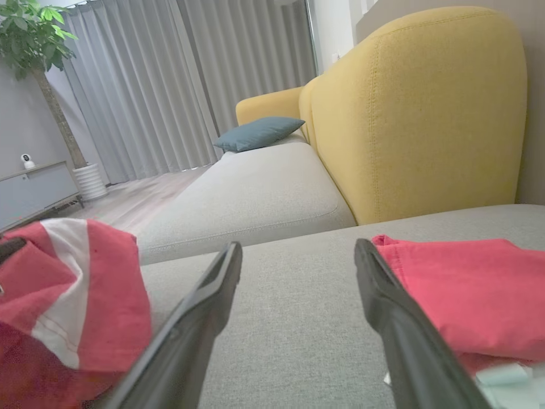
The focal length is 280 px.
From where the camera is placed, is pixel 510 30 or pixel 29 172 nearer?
pixel 510 30

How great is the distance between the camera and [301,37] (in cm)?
340.0

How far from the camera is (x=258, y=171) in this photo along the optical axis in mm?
986

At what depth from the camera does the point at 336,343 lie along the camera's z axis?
21.9 centimetres

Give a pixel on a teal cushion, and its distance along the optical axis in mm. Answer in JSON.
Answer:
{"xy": [256, 132], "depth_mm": 1731}

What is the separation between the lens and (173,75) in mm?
3572

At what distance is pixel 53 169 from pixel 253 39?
99.05 inches

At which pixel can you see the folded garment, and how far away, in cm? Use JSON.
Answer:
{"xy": [499, 296], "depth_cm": 18.1}

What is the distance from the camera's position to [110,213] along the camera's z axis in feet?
8.174

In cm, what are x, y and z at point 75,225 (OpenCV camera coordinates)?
(-17.2, 1.8, 25.4)

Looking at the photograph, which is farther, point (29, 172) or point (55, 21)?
point (55, 21)

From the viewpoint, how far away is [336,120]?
29.36 inches

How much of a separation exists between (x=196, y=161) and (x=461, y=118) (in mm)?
3692

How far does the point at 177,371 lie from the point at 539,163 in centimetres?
66.8

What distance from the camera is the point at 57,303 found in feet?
0.659

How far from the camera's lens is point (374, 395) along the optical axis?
0.175 meters

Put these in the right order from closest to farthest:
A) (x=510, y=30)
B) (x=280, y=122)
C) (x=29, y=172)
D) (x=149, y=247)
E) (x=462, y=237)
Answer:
(x=462, y=237) < (x=510, y=30) < (x=149, y=247) < (x=280, y=122) < (x=29, y=172)

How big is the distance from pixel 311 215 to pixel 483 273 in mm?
430

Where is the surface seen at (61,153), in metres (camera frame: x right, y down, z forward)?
(-2.322, -0.562, 3.266)
